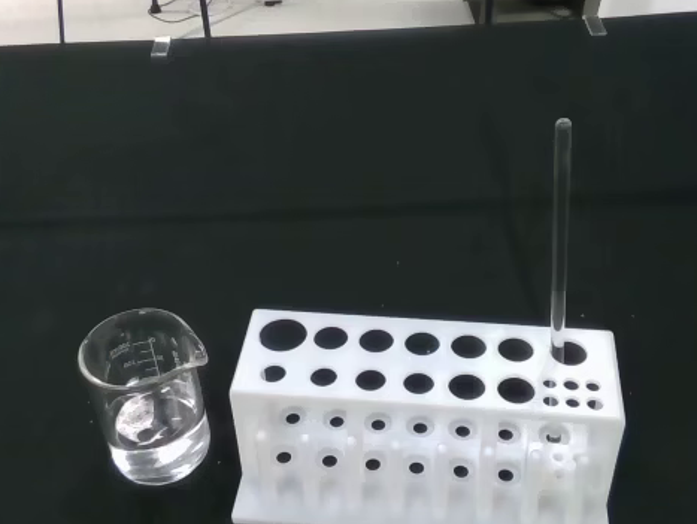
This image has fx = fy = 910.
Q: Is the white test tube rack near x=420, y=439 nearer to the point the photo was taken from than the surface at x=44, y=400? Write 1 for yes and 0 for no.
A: 1
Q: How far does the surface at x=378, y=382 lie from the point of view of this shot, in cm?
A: approx. 54.4 centimetres
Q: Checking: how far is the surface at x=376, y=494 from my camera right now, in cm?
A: approx. 57.2 centimetres
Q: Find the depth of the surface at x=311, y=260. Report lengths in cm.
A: approx. 75.9 centimetres
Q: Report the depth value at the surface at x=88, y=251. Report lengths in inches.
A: approx. 30.7 inches
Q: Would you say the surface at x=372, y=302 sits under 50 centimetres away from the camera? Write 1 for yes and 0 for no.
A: 0
